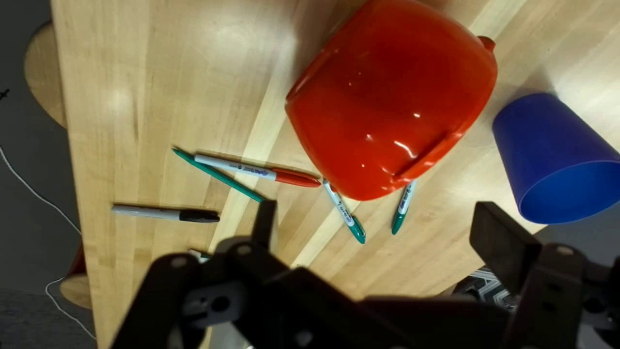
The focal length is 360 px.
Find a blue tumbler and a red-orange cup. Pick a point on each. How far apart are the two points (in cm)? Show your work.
Blue tumbler: at (543, 150), depth ≈ 27.9 cm
Red-orange cup: at (392, 102), depth ≈ 19.6 cm
Difference in the image plane ≈ 13.9 cm
Depth difference = 27.9 - 19.6 = 8.3 cm
Total distance = sqrt(difference in the image plane^2 + depth difference^2) = sqrt(13.9^2 + 8.3^2) = 16.2 cm
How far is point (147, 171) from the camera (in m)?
0.410
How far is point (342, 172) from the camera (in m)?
0.234
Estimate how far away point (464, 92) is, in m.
0.190
